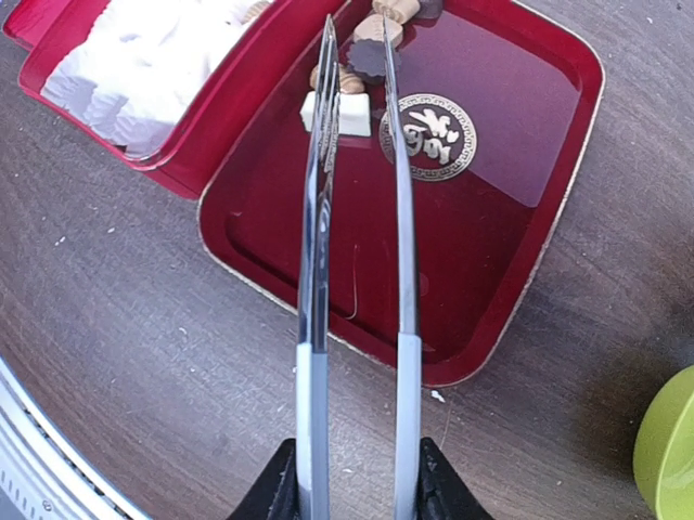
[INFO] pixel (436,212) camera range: 0.191m
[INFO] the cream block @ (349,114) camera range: 0.180m
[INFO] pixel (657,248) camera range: 0.181m
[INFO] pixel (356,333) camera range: 0.180m
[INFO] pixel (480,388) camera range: 0.180m
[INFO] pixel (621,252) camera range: 0.183m
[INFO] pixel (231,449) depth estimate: 0.183m
